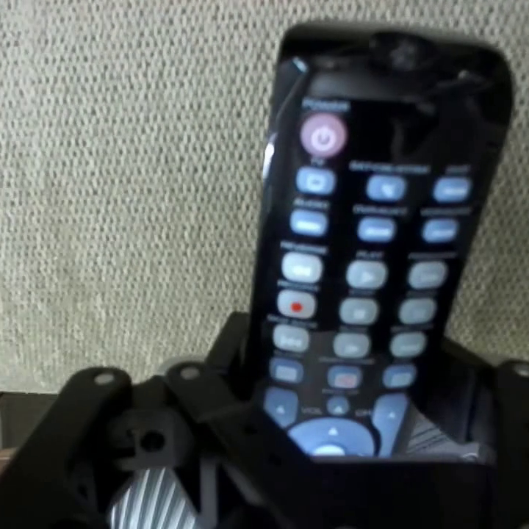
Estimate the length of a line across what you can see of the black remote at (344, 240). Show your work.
Real size ≈ 4.7 cm
Edges: (260, 230), (466, 255)
Size in the image = sqrt((466 - 260)^2 + (255 - 230)^2) = 208 px
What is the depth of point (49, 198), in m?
0.205
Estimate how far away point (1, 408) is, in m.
1.307
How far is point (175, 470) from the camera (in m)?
0.120
